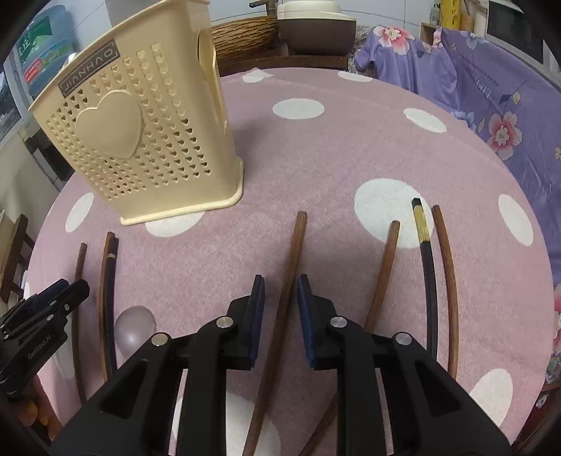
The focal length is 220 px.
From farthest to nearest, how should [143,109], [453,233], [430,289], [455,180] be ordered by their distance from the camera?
[455,180]
[453,233]
[430,289]
[143,109]

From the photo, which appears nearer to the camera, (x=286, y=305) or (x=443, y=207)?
(x=286, y=305)

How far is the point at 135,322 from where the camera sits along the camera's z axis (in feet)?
0.40

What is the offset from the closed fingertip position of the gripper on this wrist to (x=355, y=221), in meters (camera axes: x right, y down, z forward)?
(0.054, -0.041, 0.023)

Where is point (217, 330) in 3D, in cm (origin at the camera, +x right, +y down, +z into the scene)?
(-2.5, 4.0, 7.4)

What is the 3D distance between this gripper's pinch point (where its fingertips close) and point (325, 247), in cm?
3.9

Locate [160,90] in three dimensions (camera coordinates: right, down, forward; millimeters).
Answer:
(-64, -72, 84)

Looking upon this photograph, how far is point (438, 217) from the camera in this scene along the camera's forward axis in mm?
140

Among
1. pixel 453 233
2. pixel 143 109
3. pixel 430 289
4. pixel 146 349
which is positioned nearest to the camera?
pixel 146 349

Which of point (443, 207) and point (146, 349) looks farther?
point (443, 207)

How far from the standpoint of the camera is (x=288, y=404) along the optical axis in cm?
9.0

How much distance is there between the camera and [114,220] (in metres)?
0.18

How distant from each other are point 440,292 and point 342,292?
73 mm

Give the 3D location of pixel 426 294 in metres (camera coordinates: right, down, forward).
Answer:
(0.096, 0.045, 0.114)

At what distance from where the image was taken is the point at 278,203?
168mm

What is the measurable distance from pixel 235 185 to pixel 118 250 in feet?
0.42

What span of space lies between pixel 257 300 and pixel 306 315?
26 mm

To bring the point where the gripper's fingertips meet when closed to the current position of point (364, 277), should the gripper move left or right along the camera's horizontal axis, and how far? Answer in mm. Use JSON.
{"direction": "right", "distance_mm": 53}

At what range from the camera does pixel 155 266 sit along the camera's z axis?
148 millimetres

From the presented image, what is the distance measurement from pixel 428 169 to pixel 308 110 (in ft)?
0.55

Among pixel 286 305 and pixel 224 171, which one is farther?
pixel 224 171

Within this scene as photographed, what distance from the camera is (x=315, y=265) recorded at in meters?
0.14

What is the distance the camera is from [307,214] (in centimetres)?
16.0

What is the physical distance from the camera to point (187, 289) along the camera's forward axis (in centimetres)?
13.5

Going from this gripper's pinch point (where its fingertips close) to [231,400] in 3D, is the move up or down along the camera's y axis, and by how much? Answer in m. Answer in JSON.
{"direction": "down", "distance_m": 0.064}

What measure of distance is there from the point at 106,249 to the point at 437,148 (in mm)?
372

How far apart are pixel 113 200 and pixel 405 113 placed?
37.3cm
